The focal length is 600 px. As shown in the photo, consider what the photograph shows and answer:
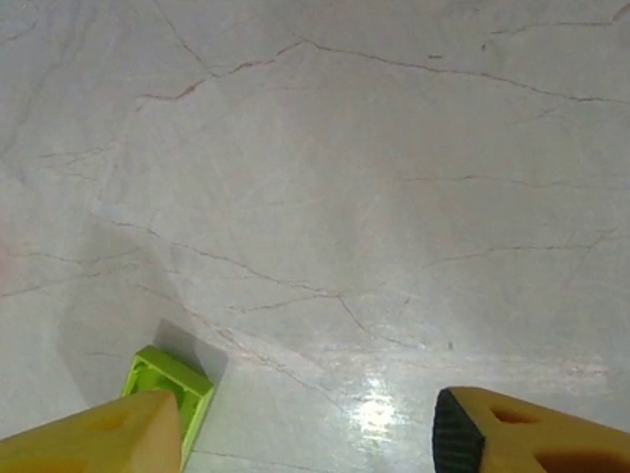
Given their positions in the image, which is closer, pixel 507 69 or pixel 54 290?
pixel 507 69

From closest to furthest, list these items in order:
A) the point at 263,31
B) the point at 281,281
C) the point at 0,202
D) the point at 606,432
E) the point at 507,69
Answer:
the point at 606,432
the point at 507,69
the point at 263,31
the point at 281,281
the point at 0,202

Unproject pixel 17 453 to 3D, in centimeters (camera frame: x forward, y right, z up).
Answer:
(7.1, -3.5, -2.6)

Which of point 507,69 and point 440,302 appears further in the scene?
point 440,302

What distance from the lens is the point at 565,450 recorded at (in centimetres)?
7.3

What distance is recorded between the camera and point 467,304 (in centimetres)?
19.4

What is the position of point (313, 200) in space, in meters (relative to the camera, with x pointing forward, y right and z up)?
(0.203, -0.001, 0.012)

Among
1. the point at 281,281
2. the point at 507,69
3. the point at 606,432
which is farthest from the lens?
the point at 281,281

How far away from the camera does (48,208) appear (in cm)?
24.3

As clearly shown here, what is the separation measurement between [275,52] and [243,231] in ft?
0.21

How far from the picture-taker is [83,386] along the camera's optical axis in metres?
0.26

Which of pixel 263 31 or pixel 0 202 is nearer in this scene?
pixel 263 31

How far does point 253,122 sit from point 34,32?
9.9 centimetres

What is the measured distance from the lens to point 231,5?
19.6 cm

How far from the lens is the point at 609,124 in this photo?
16.8 centimetres

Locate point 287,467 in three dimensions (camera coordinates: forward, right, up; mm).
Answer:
(233, -11, -87)

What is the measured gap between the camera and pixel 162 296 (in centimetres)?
23.4

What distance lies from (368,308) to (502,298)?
1.73 inches

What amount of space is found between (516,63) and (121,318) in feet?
0.58

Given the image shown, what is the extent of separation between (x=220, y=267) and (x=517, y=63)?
0.12m

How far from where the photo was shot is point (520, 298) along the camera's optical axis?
0.19 m

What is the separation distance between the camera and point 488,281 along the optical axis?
0.625 ft
